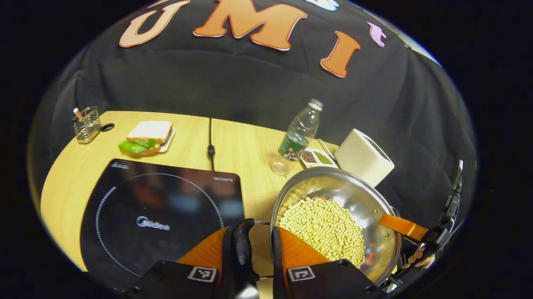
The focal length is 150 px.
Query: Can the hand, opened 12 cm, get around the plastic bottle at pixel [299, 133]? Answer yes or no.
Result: Yes.
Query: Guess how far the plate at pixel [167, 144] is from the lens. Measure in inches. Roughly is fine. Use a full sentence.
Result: The distance between the lens and the plate at pixel [167, 144] is 14 in.
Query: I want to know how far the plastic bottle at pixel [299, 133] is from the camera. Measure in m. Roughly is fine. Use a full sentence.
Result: The plastic bottle at pixel [299, 133] has a depth from the camera of 0.32 m.
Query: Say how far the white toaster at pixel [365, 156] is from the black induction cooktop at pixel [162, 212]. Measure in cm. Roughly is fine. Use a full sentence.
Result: The actual distance between the white toaster at pixel [365, 156] and the black induction cooktop at pixel [162, 212] is close to 58 cm.
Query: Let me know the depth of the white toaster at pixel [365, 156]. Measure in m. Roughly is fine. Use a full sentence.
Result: The distance between the lens and the white toaster at pixel [365, 156] is 0.40 m.
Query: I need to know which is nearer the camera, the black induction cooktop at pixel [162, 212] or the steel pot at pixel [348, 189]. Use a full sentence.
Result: Of the steel pot at pixel [348, 189] and the black induction cooktop at pixel [162, 212], the one nearer the lens is the black induction cooktop.
